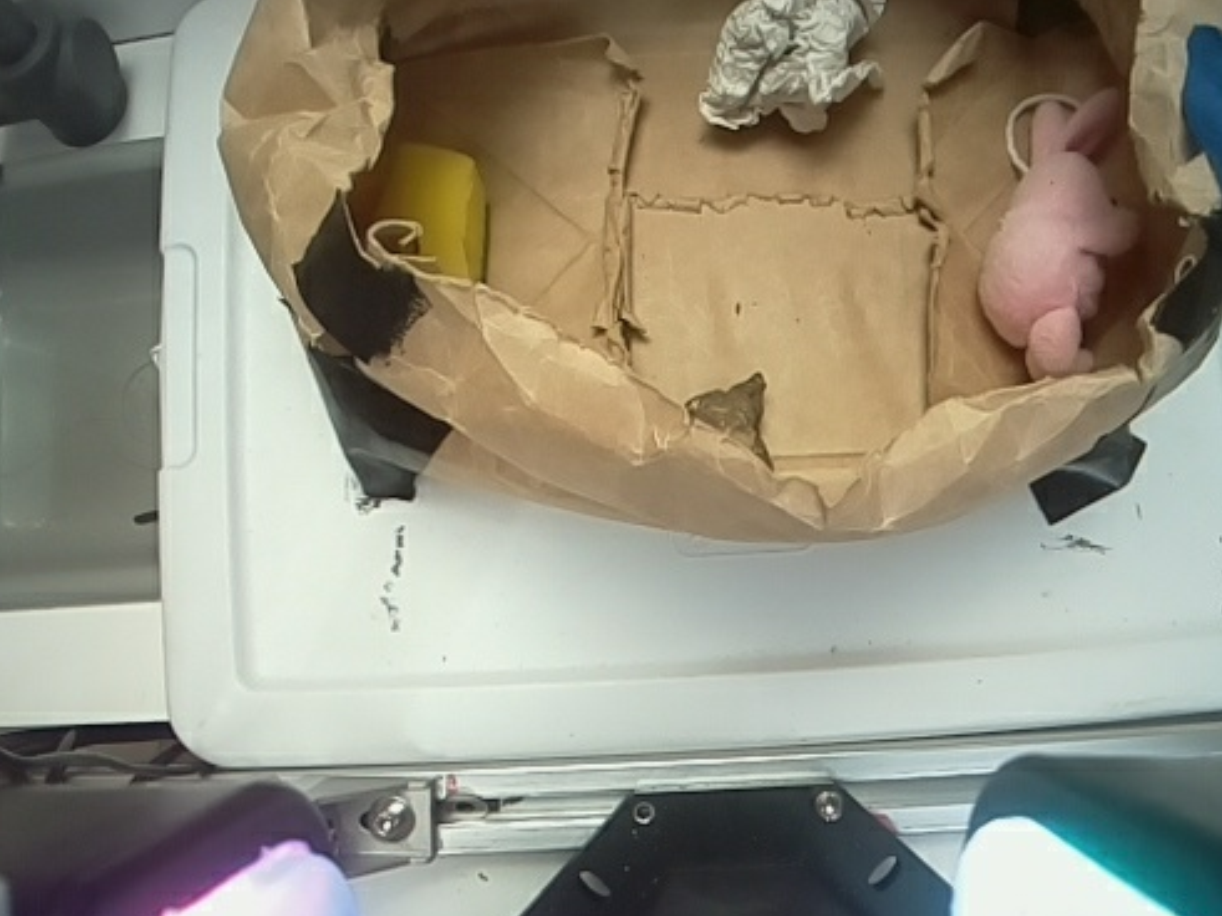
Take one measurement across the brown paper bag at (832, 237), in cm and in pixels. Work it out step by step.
Actual size: about 21.6 cm
Endpoints: (252, 237), (1203, 237)
Size in the image = 1203 - 252 = 951 px
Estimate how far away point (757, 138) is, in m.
0.288
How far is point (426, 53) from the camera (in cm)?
29.6
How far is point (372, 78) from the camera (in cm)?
19.7
